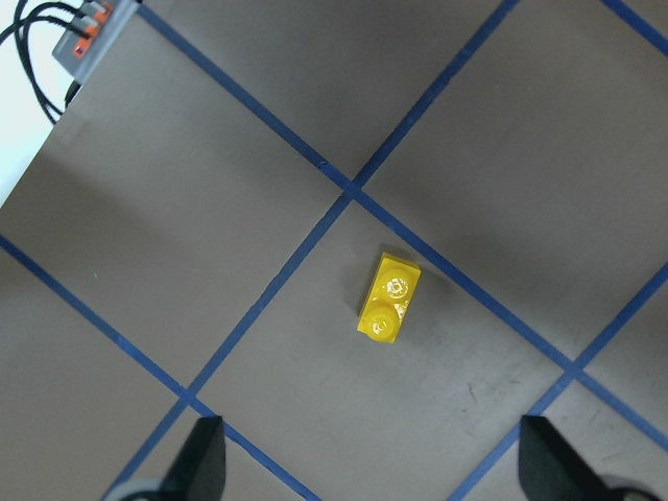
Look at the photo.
> Am I right that the yellow block at pixel (x=398, y=276) is wider than 70 millimetres?
No
> For this image, determine the depth of the yellow block at pixel (x=398, y=276). [millimeters] Number only.
362
> The yellow block at pixel (x=398, y=276), length end to end, in millimeters? Number only.
65
